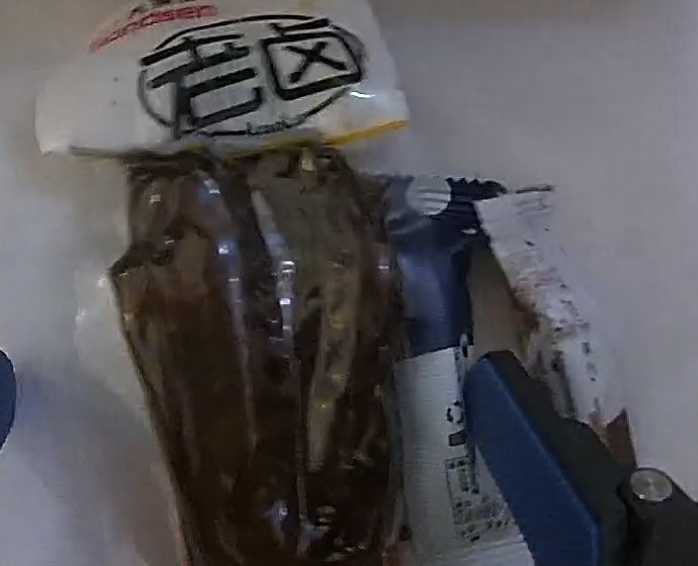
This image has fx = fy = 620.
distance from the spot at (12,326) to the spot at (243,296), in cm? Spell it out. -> five centimetres
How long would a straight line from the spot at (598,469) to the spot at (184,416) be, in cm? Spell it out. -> six centimetres
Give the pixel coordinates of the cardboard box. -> not found
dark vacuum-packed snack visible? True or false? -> true
